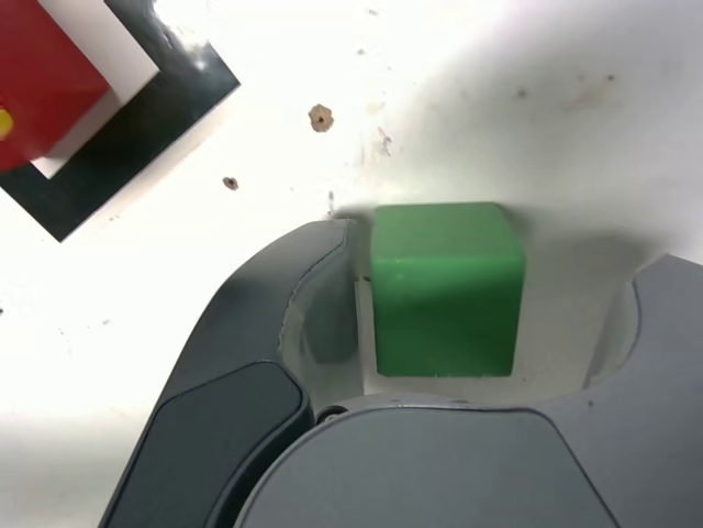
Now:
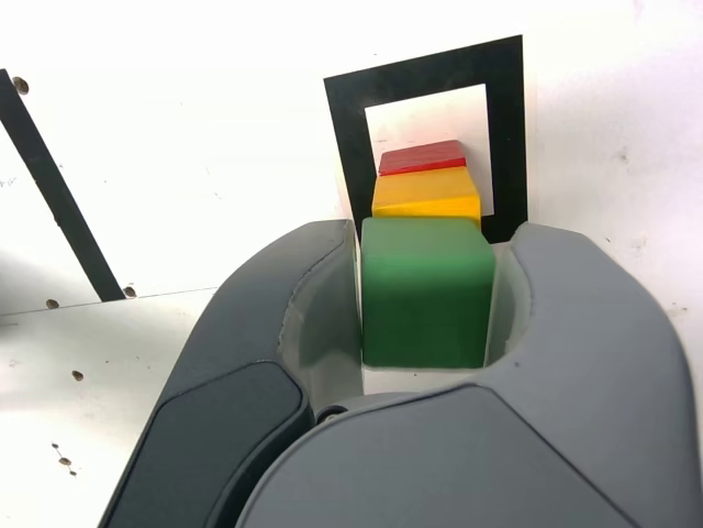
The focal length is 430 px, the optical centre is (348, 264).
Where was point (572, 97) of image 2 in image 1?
out of view
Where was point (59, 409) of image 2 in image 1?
out of view
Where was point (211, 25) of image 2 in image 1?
out of view
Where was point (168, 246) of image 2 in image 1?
out of view
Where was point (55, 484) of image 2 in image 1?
out of view
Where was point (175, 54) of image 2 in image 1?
out of view
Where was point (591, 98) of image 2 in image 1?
out of view
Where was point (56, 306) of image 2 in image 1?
out of view
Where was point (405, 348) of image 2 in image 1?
moved
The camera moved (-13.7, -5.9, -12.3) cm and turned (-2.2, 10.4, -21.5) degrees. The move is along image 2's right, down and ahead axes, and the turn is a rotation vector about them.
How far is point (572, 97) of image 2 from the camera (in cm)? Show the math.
In image 1: out of view, so can't triangulate
Estimated depth ≈ 21.1 cm
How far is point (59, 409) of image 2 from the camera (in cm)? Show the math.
In image 1: out of view, so can't triangulate
Estimated depth ≈ 36.1 cm
